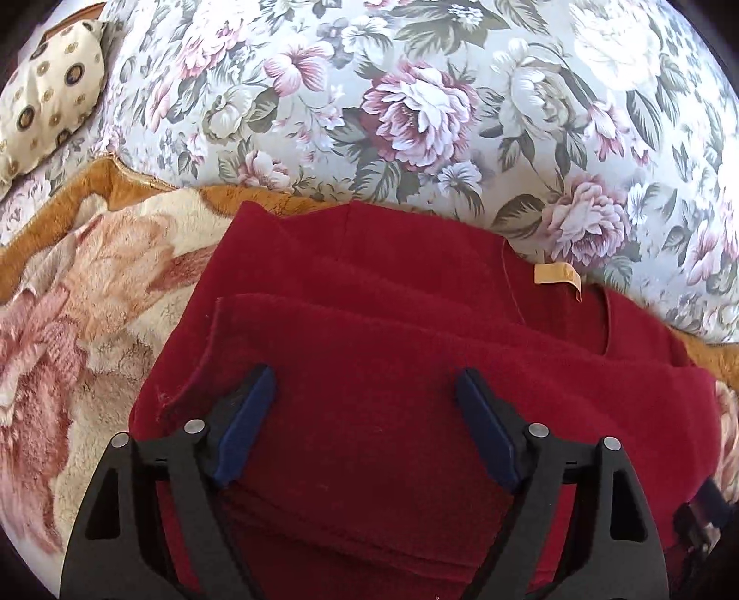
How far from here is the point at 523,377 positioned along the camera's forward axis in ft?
0.355

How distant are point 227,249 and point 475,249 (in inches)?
6.03

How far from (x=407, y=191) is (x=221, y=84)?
0.212 meters

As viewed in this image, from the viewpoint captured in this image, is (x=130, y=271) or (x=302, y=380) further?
(x=130, y=271)

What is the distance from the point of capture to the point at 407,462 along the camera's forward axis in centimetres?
8.9

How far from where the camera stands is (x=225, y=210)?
209mm

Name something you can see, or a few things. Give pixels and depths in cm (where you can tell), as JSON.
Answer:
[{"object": "tan label", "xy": [557, 275], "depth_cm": 17.2}, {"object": "floral cushion", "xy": [415, 93], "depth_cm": 15.8}, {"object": "plush blanket", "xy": [93, 295]}, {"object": "red garment", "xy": [393, 415], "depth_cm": 9.9}, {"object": "spotted pillow", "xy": [46, 101]}]

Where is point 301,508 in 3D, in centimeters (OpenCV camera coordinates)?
(-2.2, 7.1, 7.7)

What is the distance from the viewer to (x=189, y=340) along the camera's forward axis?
0.360 feet

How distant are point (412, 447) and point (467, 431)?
0.89 inches

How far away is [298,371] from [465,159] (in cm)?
17.3

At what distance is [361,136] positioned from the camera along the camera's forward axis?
0.186 m

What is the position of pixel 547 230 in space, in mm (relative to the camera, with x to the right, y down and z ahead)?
(136, -54, 179)

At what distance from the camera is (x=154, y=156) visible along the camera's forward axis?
247mm

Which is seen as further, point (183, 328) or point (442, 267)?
point (442, 267)

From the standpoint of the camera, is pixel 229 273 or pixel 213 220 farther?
pixel 213 220

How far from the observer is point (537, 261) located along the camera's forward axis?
0.195 meters

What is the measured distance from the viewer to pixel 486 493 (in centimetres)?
8.1
